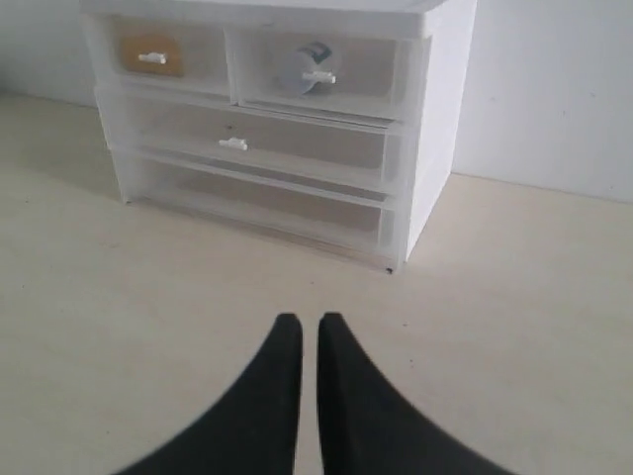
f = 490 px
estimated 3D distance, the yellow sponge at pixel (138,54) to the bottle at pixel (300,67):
17.9 cm
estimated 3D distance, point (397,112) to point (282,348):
34.8 cm
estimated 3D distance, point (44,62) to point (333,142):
72.4 cm
